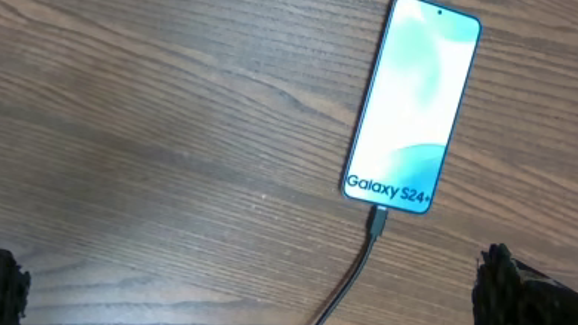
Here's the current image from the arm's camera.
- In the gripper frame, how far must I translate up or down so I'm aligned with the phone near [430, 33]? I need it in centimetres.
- Down: 4 cm
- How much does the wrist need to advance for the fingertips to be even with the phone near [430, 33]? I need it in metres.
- 0.28 m
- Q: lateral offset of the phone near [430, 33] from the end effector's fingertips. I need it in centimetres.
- Right: 13 cm
